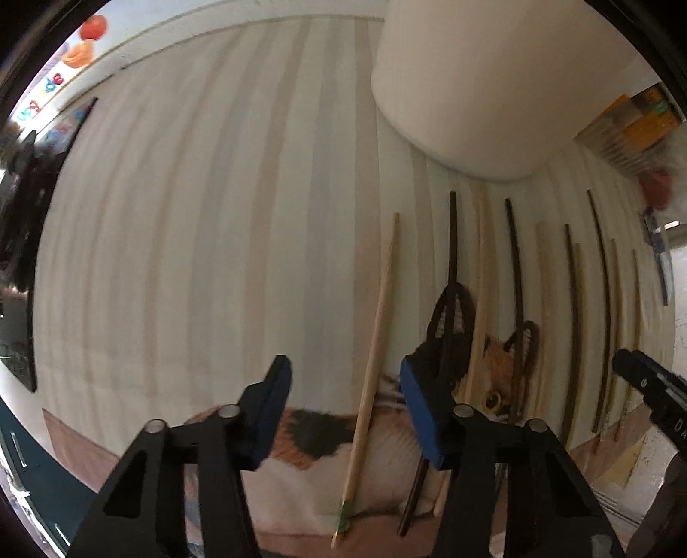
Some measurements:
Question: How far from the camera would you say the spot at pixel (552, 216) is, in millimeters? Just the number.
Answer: 154

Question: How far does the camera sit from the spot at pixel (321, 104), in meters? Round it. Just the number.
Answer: 0.15

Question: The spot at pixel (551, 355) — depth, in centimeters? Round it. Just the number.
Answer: 14

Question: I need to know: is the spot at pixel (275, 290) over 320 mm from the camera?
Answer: No

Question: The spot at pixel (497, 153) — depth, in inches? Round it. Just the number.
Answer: 6

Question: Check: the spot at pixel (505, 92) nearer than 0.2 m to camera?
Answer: Yes

